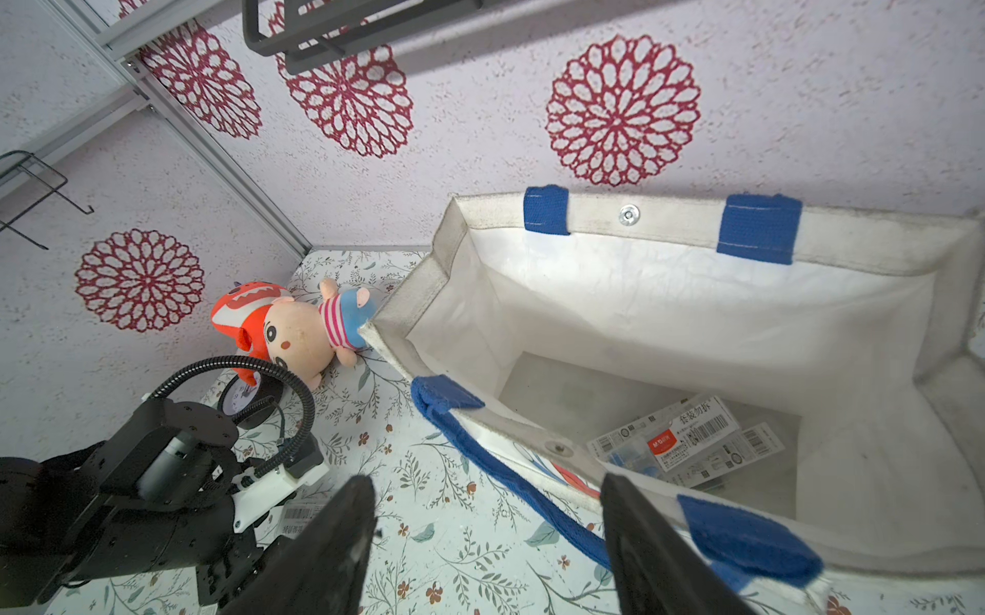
**can u tell if the canvas bag @ (774, 302) is left or right of gripper
(a) right (b) left**
(a) right

**How far forward is the canvas bag @ (774, 302), measured from the fingertips along where the gripper points?
(a) 7.7 inches (b) 5.2 inches**
(b) 5.2 inches

